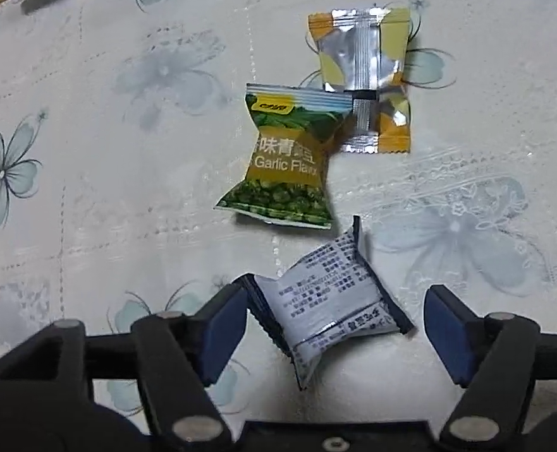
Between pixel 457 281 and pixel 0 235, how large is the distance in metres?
0.27

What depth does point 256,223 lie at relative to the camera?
0.22 metres

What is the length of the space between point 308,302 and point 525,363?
98 millimetres

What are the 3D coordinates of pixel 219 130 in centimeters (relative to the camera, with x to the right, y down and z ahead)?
(-3.2, -5.0, 24.5)

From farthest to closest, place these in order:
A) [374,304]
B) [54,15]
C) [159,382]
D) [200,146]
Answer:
[54,15]
[200,146]
[374,304]
[159,382]

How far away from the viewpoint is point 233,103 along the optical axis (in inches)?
9.73

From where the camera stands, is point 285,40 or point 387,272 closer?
point 387,272

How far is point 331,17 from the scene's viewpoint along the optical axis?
225mm

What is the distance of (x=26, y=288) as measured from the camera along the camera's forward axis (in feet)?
0.83

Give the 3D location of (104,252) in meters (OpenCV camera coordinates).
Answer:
(-0.094, 0.016, 0.243)

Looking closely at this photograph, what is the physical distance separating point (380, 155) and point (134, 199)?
0.13 m

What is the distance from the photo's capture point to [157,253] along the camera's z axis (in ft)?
0.77

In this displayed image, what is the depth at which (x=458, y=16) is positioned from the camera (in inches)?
8.92

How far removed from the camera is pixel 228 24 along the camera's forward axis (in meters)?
0.27

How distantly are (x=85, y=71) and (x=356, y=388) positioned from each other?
255 millimetres

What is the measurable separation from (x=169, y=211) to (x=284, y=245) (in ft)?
0.21

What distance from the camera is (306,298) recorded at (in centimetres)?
16.6

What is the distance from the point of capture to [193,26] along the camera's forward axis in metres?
0.27

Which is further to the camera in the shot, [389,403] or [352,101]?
[352,101]

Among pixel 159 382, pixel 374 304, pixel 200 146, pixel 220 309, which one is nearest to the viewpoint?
pixel 159 382

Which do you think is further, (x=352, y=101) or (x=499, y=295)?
(x=352, y=101)

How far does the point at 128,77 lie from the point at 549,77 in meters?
0.24

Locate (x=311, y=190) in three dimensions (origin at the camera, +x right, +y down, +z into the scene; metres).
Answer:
(0.014, -0.015, 0.201)
